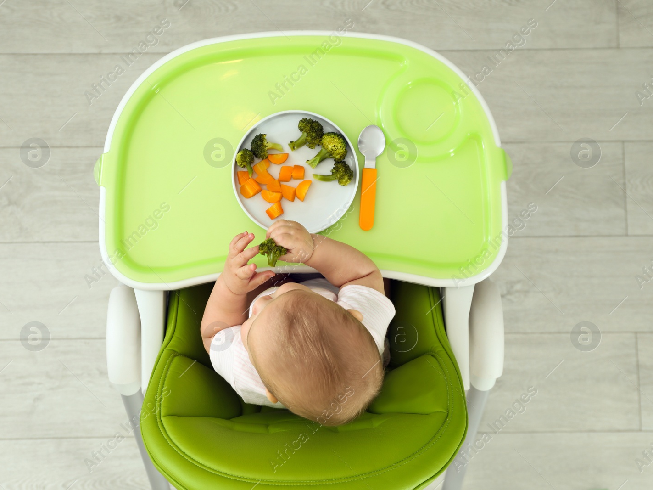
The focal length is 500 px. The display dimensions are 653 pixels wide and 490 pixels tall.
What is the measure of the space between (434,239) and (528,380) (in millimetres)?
795

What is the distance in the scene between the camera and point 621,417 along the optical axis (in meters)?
1.40

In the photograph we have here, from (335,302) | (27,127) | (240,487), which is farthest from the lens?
(27,127)

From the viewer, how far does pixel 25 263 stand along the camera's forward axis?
131 cm

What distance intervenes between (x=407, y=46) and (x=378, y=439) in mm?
594

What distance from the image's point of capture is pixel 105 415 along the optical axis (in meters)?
1.32

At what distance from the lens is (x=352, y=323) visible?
2.20 feet

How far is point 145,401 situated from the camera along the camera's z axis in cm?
65

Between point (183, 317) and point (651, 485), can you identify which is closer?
point (183, 317)

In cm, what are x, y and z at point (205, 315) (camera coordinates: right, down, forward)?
(-20, 12, 82)

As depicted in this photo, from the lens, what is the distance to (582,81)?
4.63 ft

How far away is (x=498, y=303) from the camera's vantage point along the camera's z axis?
832 mm

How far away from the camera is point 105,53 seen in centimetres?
133

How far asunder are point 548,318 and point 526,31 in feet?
2.62

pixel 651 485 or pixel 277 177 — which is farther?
pixel 651 485

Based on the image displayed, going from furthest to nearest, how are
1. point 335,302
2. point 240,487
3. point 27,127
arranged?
point 27,127 > point 335,302 > point 240,487

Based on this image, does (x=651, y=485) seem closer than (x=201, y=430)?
No

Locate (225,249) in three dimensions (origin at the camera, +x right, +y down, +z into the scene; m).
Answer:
(-0.16, 0.01, 0.79)

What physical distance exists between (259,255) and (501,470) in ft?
3.43

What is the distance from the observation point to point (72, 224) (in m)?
1.31

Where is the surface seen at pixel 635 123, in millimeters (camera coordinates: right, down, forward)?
(862, -340, 1412)

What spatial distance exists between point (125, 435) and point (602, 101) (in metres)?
1.60
